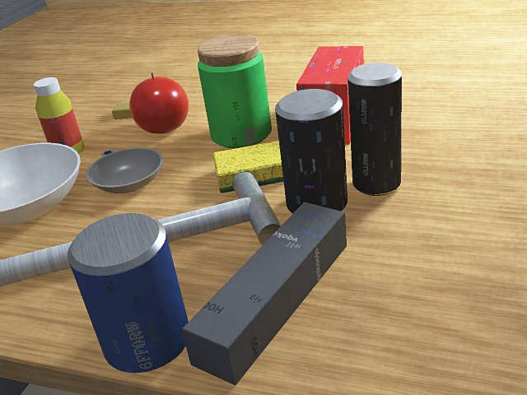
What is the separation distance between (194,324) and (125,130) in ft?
1.56

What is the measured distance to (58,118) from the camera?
0.79 meters

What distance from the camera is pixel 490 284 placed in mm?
523

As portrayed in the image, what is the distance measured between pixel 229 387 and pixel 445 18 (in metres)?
0.89

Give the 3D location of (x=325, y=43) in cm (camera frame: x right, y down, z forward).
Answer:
(11.1, -27.5, 108.2)

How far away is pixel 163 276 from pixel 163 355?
72mm

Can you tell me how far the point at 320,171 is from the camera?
596 mm

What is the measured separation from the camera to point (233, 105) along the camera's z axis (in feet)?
2.45

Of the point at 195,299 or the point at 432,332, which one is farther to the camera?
the point at 195,299

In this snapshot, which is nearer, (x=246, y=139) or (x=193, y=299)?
(x=193, y=299)

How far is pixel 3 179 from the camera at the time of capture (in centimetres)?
75.7

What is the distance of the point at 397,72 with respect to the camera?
595 mm

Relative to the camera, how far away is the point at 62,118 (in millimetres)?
792

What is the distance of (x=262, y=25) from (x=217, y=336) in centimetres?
88.0

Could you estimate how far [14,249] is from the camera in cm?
65.2

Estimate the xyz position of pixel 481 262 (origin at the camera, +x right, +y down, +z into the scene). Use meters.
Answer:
(0.197, 0.058, 0.549)

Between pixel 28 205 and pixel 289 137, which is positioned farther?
pixel 28 205
